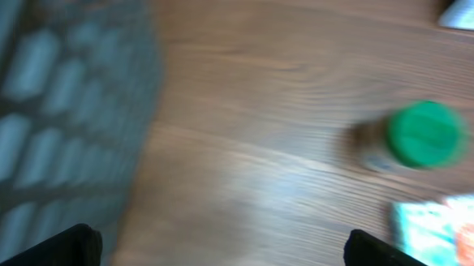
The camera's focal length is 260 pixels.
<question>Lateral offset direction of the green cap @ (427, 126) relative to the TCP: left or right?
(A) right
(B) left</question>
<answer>(A) right</answer>
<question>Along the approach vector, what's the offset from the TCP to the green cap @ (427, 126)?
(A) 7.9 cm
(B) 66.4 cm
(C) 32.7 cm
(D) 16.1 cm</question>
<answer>(D) 16.1 cm</answer>
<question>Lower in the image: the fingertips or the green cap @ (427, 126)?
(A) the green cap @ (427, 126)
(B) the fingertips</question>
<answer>(B) the fingertips</answer>
